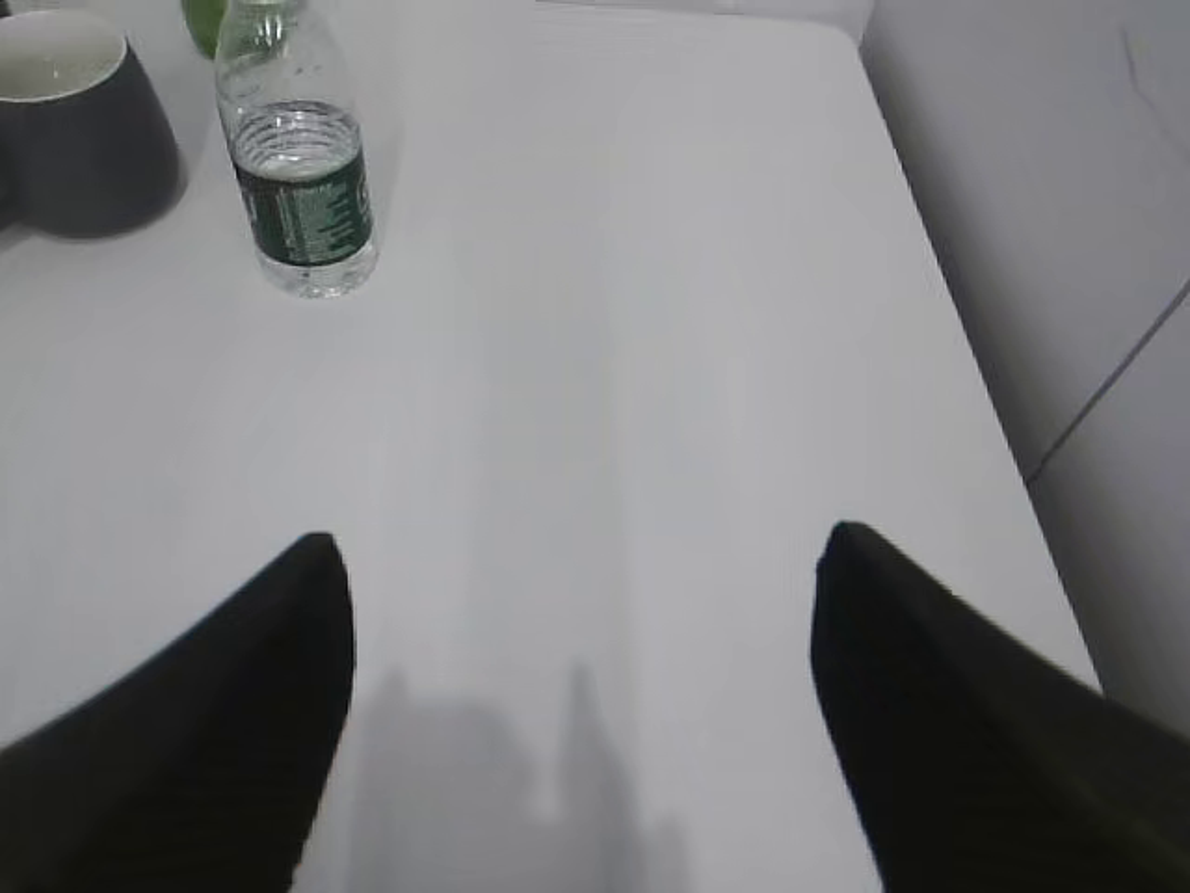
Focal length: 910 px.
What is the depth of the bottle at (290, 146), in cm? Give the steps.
Physical size ≈ 5.4 cm
Edge pixels: (233, 159), (359, 132)
Apparent size = √((359 - 233)² + (159 - 132)²) = 129 px
Distance = focal length · physical size / apparent size = 910 · 5.4 / 129 = 38.1 cm
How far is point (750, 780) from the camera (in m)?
0.344
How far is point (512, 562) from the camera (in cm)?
37.2
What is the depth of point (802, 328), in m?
0.461
